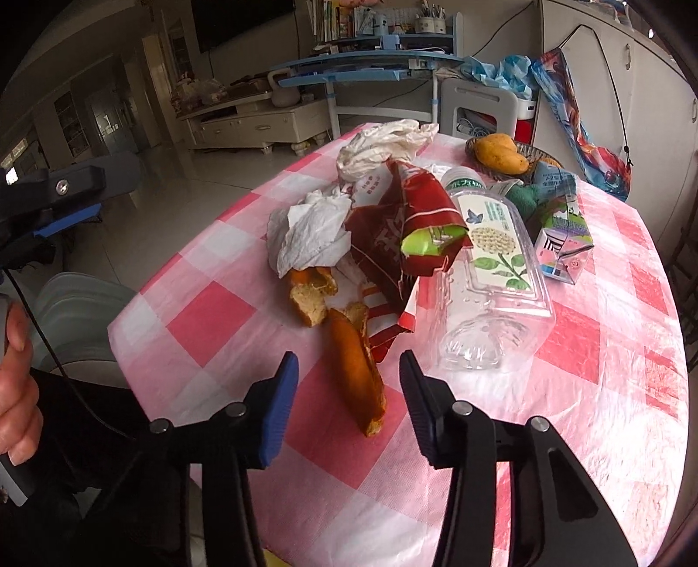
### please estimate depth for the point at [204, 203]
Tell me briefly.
Roughly 123.7 centimetres from the viewpoint.

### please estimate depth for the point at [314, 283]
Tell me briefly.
Roughly 15.5 centimetres from the viewpoint.

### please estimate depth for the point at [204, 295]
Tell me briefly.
Roughly 18.5 centimetres from the viewpoint.

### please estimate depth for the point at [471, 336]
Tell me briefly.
Roughly 11.5 centimetres from the viewpoint.

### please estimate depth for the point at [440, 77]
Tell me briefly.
Roughly 80.2 centimetres from the viewpoint.

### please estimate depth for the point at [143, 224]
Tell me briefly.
Roughly 127.5 centimetres from the viewpoint.

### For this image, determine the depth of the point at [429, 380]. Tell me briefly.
Depth: 9.4 centimetres.

